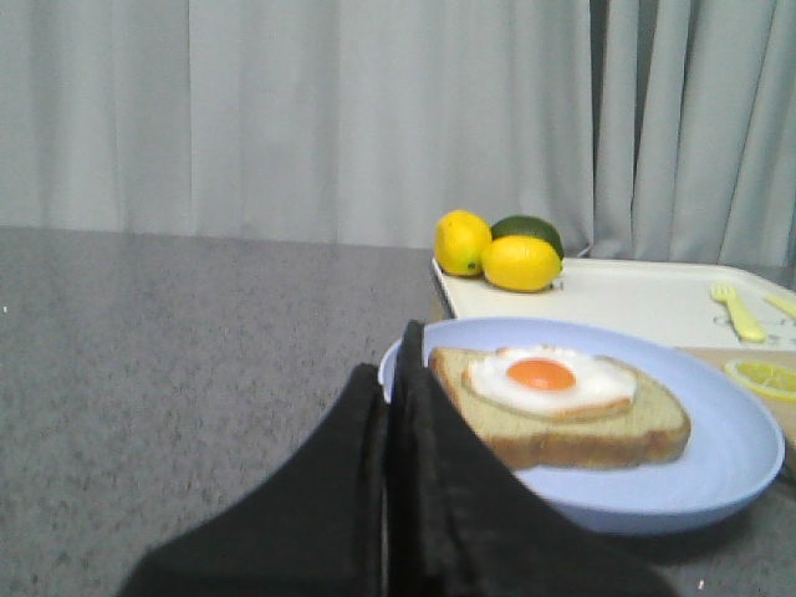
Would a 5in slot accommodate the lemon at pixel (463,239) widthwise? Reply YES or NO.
YES

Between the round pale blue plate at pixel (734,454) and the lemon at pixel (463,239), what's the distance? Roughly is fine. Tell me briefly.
Around 14in.

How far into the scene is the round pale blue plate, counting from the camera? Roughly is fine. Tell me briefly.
Maybe 14in.

